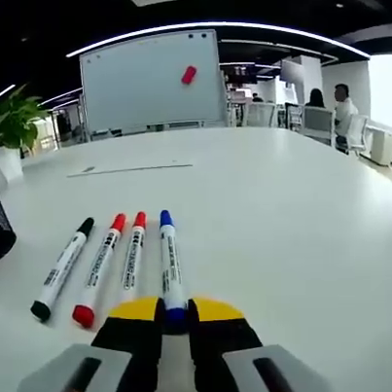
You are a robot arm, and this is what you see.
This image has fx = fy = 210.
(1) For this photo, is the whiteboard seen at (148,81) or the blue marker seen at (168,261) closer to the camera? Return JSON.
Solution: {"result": "blue marker"}
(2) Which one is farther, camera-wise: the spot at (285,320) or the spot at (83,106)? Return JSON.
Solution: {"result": "spot at (83,106)"}
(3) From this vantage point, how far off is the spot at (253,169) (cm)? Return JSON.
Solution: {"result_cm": 35.5}
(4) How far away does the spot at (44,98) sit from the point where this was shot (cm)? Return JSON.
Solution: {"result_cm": 372.2}
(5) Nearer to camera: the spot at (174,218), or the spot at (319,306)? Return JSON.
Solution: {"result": "spot at (319,306)"}
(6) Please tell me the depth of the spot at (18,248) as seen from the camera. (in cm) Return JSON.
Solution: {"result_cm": 17.1}
